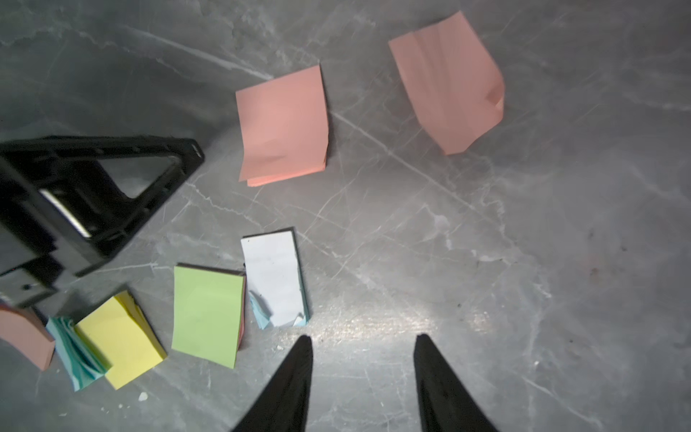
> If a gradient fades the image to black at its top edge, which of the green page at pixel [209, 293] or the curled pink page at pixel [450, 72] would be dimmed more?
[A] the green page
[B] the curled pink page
B
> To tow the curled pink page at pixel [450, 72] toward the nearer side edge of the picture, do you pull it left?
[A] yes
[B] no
B
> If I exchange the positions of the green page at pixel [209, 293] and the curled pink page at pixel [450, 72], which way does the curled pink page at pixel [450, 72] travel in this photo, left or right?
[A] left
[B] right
A
